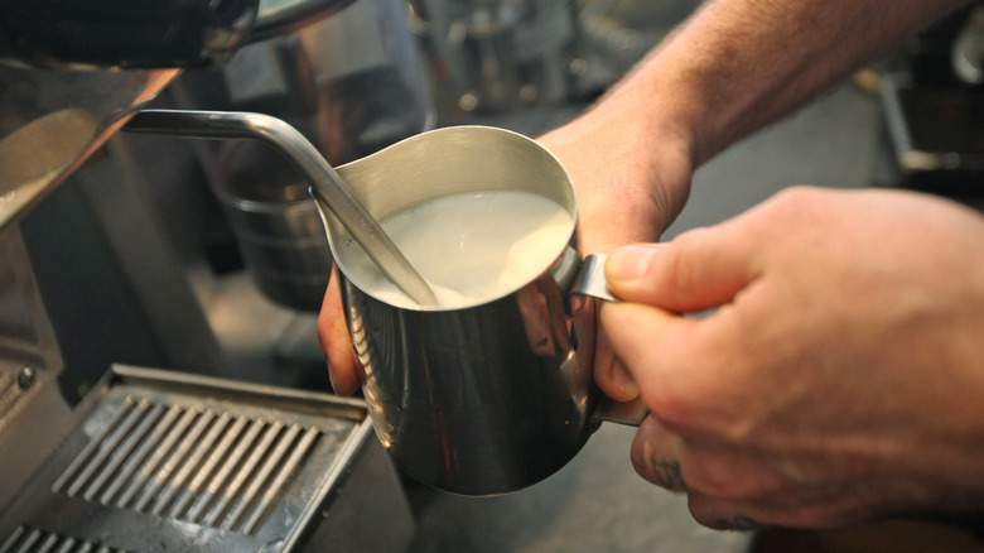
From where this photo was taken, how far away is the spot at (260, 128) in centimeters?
43.7 cm

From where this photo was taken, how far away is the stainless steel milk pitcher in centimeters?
41.6 cm

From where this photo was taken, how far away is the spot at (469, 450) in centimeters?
45.0 cm

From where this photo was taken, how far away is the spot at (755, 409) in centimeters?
40.5 cm

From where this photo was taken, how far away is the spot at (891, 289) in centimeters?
37.8 cm

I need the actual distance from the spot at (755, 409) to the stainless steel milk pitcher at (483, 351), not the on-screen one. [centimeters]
9.2 cm

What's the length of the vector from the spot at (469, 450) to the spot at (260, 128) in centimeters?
13.8 cm

